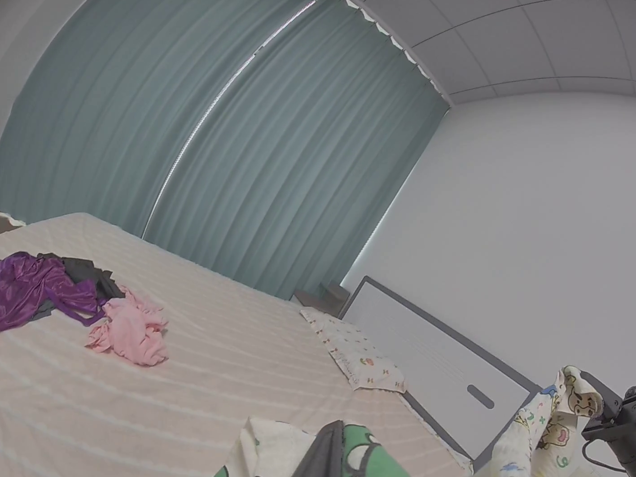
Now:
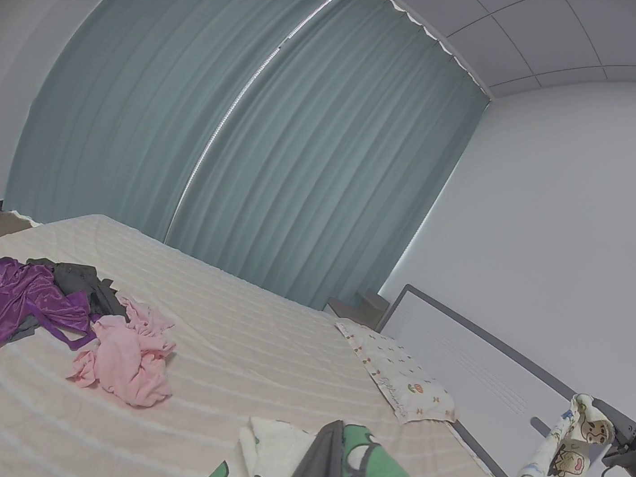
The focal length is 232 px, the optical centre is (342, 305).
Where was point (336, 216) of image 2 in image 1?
[301, 214]
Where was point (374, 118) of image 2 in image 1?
[338, 124]
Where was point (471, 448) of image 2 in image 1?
[419, 415]
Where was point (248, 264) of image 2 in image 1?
[220, 258]
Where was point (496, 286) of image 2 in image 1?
[440, 276]
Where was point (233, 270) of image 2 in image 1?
[206, 264]
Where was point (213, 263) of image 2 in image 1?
[188, 257]
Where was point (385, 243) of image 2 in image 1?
[347, 238]
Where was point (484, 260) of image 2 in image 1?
[431, 254]
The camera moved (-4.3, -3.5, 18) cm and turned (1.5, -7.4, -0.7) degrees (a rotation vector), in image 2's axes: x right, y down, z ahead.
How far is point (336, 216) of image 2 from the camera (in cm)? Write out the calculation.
In image 1: (301, 214)
Lens distortion: small
Without the rotation = (301, 214) rotated by (-1.5, 7.4, 0.7) degrees = (333, 222)
Disparity in y = 222 - 216 = 6 px, too small to triangulate
Depth ≈ 162.3 cm
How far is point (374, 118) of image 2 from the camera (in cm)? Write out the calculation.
In image 1: (338, 124)
Lens distortion: too large to triangulate
Depth ≈ 138.1 cm
